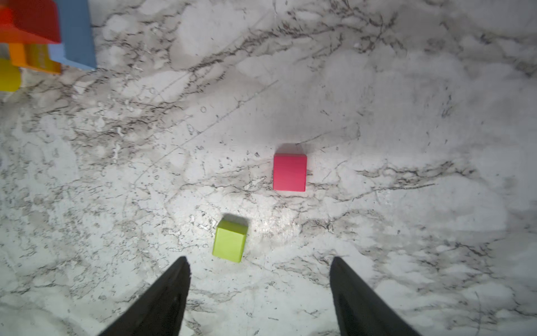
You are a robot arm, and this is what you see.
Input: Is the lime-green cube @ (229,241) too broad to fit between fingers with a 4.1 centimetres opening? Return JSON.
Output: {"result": false}
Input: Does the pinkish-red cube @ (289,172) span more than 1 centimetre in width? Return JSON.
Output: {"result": true}
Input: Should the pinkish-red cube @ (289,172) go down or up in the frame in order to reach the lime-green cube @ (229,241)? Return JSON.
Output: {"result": "down"}
